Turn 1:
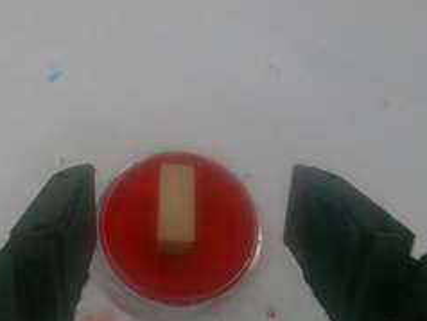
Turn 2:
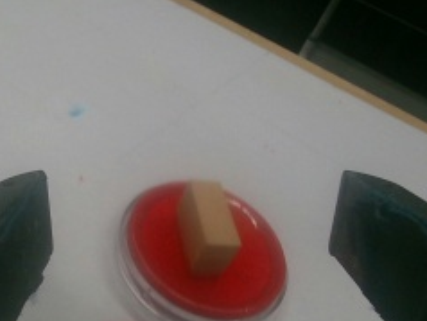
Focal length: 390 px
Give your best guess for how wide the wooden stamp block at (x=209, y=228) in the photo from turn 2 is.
1.0 inches
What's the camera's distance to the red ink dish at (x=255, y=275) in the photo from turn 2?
6.7 inches
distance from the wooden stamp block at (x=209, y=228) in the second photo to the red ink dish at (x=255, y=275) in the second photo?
1.4 inches
